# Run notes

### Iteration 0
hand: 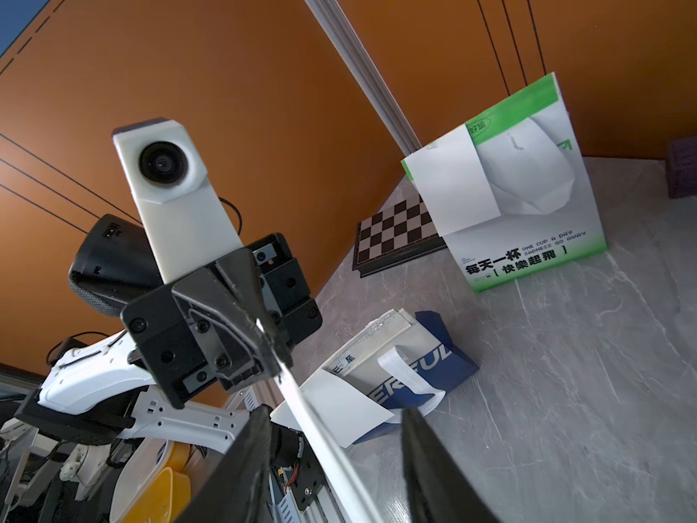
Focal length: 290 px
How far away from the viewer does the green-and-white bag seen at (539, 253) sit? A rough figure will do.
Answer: 47 centimeters
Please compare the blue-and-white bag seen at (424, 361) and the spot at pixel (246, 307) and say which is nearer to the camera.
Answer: the spot at pixel (246, 307)
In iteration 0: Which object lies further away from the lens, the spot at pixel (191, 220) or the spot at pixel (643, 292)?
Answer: the spot at pixel (643, 292)

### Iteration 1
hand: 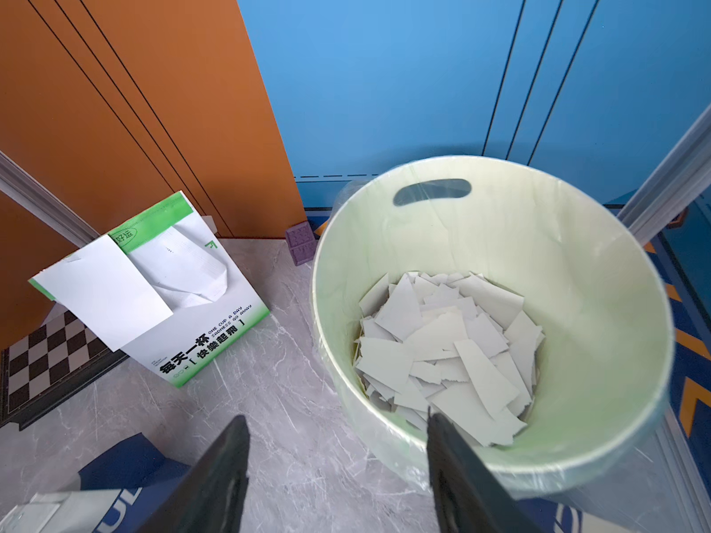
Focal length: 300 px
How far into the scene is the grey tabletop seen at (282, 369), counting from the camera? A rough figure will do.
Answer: 52 centimeters
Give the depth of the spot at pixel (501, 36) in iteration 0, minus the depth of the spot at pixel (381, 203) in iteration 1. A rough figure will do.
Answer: 16 centimeters
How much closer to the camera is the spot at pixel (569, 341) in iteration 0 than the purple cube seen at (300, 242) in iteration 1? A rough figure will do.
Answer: 16 centimeters

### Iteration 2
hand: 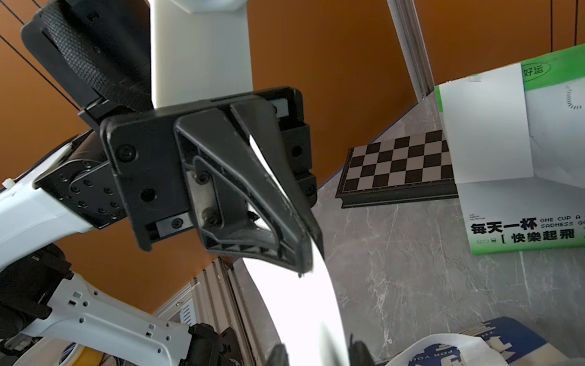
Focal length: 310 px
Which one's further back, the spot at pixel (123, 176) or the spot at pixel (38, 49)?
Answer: the spot at pixel (38, 49)
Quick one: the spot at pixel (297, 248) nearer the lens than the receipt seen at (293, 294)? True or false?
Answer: true
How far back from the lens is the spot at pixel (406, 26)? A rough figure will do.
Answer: 77 centimeters

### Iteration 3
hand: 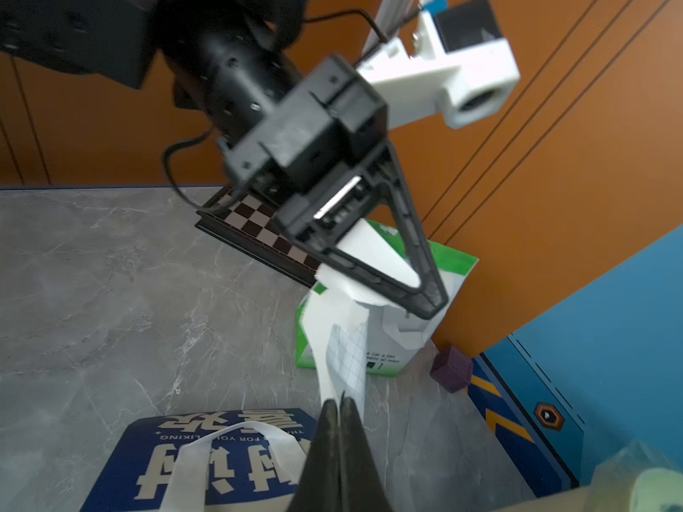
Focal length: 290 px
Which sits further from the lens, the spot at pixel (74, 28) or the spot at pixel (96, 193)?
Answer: the spot at pixel (96, 193)
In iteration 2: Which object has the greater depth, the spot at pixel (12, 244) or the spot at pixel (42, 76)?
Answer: the spot at pixel (42, 76)
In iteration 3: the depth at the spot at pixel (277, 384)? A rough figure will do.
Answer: 47 centimeters

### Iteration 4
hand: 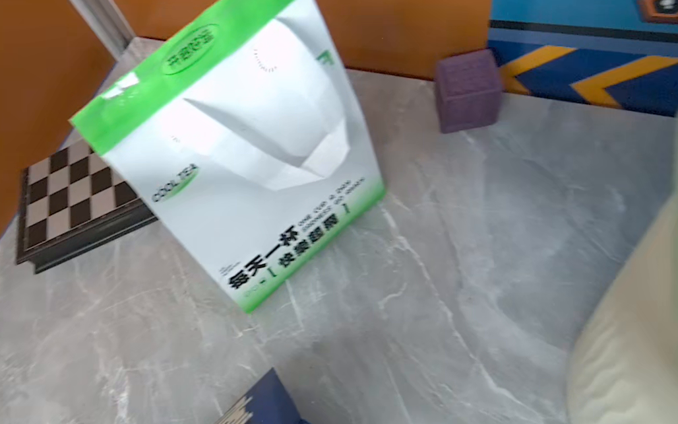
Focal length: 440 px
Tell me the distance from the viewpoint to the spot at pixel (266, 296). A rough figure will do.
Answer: 48 centimeters
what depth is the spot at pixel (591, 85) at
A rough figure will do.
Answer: 53 centimeters
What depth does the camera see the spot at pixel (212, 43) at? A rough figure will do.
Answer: 31 centimeters

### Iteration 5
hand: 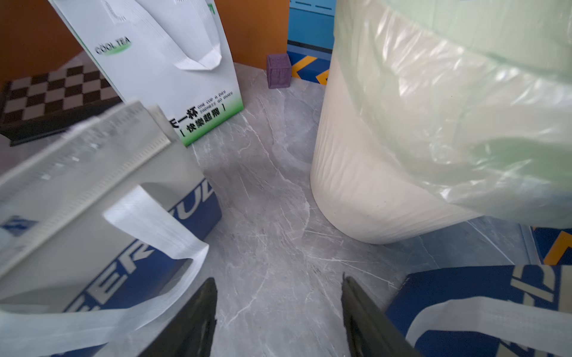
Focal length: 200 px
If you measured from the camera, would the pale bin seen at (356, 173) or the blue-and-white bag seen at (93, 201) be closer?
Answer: the blue-and-white bag
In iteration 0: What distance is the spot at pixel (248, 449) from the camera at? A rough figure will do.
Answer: 7 centimeters
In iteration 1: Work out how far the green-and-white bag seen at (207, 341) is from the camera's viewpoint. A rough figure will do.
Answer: 50 centimeters
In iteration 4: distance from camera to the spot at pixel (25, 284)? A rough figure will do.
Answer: 55 centimeters
